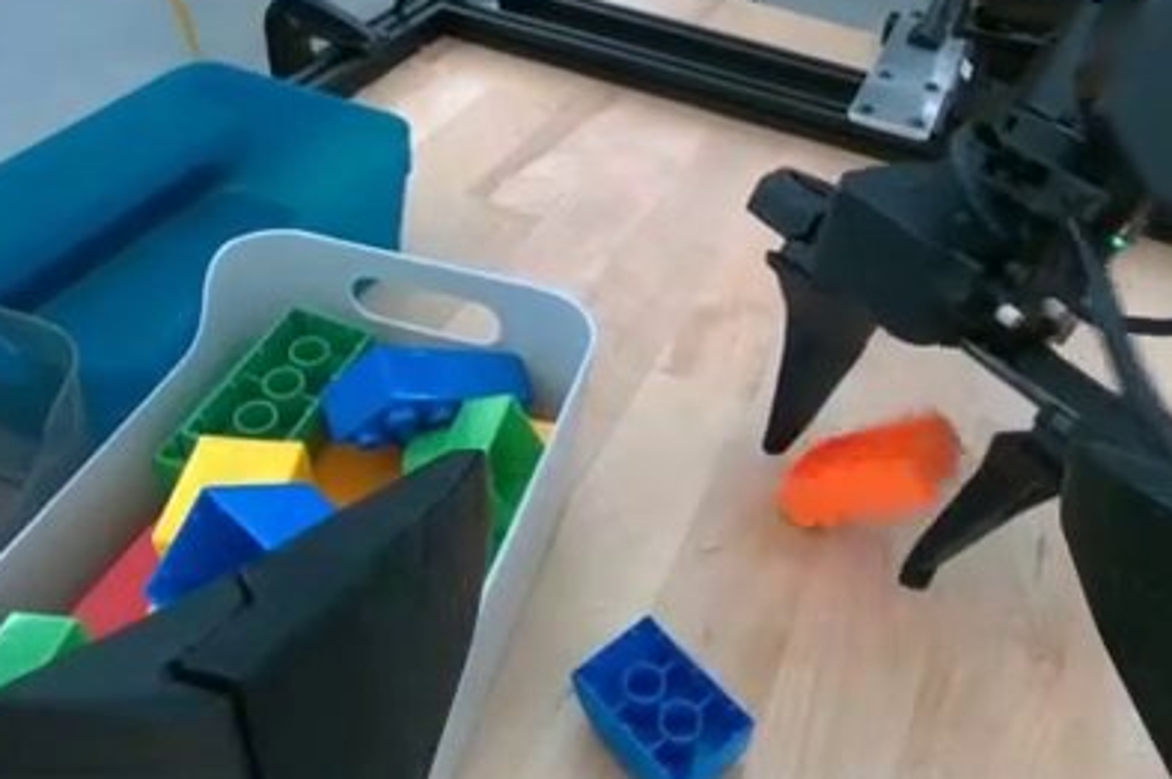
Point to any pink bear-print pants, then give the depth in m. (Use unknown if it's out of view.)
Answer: unknown
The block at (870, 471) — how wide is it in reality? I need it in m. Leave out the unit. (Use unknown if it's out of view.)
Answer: 0.033
